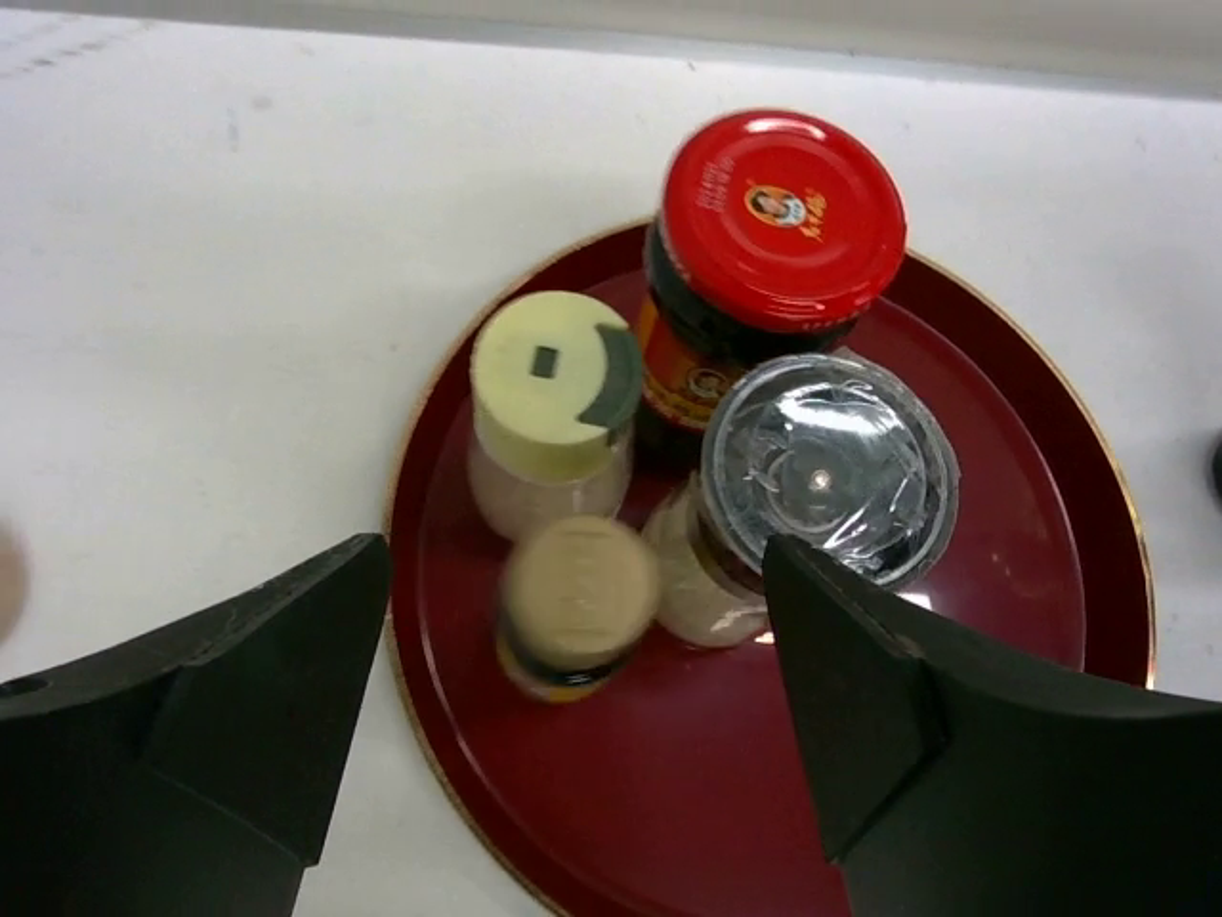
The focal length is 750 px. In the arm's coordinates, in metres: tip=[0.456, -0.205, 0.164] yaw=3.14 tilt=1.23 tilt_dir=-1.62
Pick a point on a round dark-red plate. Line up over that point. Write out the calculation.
Round dark-red plate: pixel (652, 797)
Spot straight below the gripper: (573, 552)
Error right in the picture ≈ 0.044 m
Error up in the picture ≈ -0.056 m
Picture right, in the arm's axes = (cos(yaw), sin(yaw)) = (cos(3.14), sin(3.14)) = (-1.000, 0.002)
Picture up, in the arm's axes = (-sin(yaw), cos(yaw)) = (-0.002, -1.000)
Move = error right * picture right + error up * picture up = 0.044 * (-1.000, 0.002) + (-0.056) * (-0.002, -1.000) = (-0.044, 0.056) m
Goal = tip + move = (0.456, -0.205) + (-0.044, 0.056) = (0.412, -0.149) m
Distance to move = sqrt((-0.044)^2 + 0.056^2) = 0.071 m
Lined up already (within 0.02 m)? 0.071 >= 0.02, so no
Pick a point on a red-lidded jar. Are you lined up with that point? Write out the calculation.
Red-lidded jar: pixel (778, 230)
Spot straight below the gripper: (573, 552)
Error right in the picture ≈ 0.053 m
Error up in the picture ≈ 0.088 m
Picture right, in the arm's axes = (cos(yaw), sin(yaw)) = (cos(3.14), sin(3.14)) = (-1.000, 0.002)
Picture up, in the arm's axes = (-sin(yaw), cos(yaw)) = (-0.002, -1.000)
Move = error right * picture right + error up * picture up = 0.053 * (-1.000, 0.002) + 0.088 * (-0.002, -1.000) = (-0.053, -0.088) m
Goal = tip + move = (0.456, -0.205) + (-0.053, -0.088) = (0.403, -0.293) m
Distance to move = sqrt((-0.053)^2 + (-0.088)^2) = 0.103 m
Lined up (within 0.02 m)? 0.103 >= 0.02, so no
